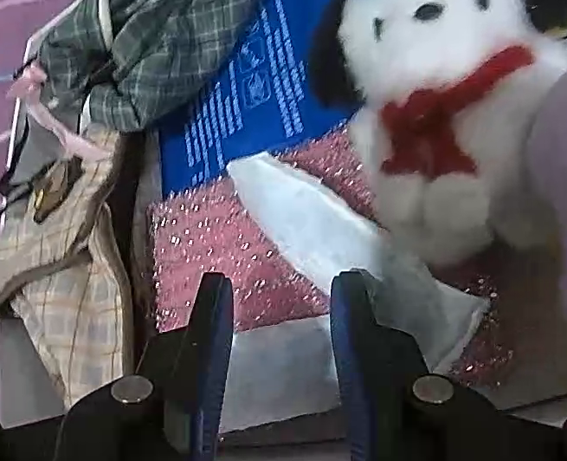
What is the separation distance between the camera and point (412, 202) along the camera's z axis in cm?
10.2

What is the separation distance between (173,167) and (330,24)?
0.09 m

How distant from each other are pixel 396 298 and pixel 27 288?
121 millimetres

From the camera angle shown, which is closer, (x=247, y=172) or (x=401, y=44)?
(x=401, y=44)

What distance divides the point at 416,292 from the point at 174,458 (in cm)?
6.5

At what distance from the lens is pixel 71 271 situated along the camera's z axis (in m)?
0.16

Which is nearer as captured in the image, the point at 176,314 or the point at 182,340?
the point at 182,340

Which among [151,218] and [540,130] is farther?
[151,218]

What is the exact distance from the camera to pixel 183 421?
81 mm

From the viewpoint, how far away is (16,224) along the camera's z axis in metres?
0.19

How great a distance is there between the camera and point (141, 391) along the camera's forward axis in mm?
84

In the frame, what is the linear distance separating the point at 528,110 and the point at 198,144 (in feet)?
0.41

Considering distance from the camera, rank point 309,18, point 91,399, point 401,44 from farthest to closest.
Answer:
point 309,18 → point 401,44 → point 91,399

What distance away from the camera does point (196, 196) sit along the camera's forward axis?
0.16 meters

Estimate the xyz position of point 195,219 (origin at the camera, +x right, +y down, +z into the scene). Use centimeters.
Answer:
(-2.6, -0.3, 15.9)

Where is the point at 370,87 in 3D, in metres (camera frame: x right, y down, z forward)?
(0.020, -0.032, 0.116)

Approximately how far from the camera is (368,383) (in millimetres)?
87

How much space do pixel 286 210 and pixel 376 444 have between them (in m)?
0.07

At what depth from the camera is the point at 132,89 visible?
16.8cm

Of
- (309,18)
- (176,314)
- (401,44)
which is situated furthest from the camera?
(309,18)

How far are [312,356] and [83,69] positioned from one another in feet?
0.39

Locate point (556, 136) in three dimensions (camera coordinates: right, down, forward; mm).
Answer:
(50, -16, 88)

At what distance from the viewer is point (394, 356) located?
0.308ft
